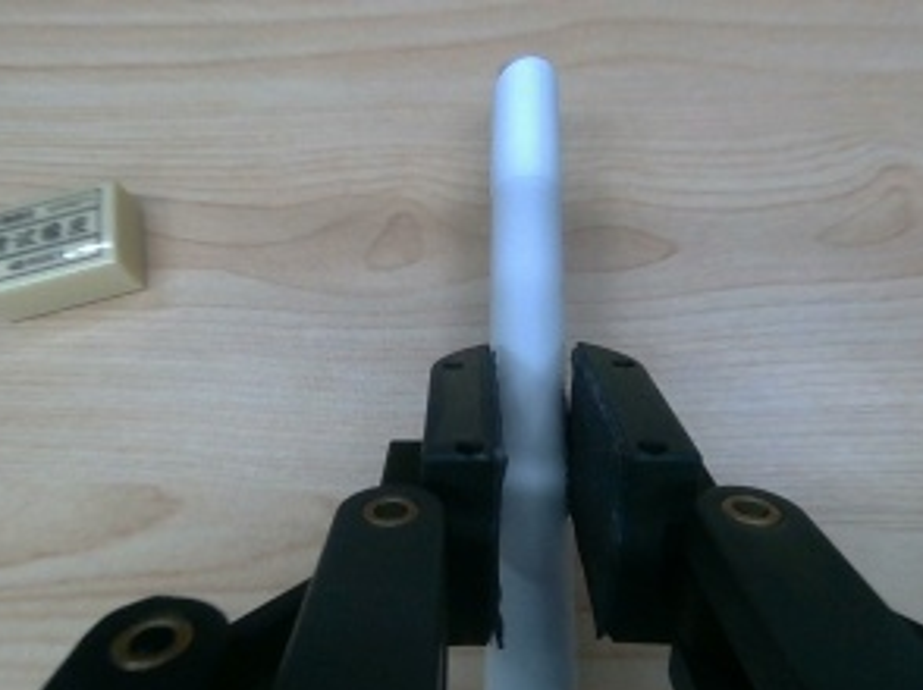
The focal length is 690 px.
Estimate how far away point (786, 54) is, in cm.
15.6
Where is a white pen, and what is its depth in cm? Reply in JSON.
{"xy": [525, 236], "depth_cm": 10.6}
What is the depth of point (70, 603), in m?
0.126
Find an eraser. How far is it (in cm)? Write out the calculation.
Location: (54, 246)
Edge pixels: (43, 203), (68, 310)
Span in the image = √((68 − 43)² + (310 − 203)²) = 110 px
Real span ≈ 2.3 cm
Distance from the camera = focal length × real span / span in the image = 690 × 2.3 / 110 = 14.4 cm
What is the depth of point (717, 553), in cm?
6.6
